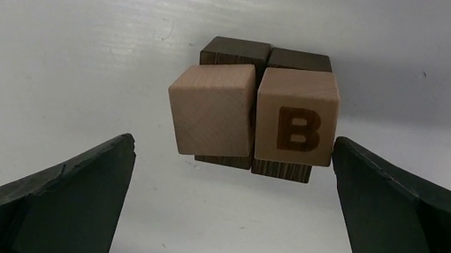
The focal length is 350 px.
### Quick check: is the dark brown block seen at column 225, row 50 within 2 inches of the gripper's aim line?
Yep

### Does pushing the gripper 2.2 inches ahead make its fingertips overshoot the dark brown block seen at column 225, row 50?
Yep

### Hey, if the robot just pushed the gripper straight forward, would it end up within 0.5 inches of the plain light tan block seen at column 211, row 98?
Nope

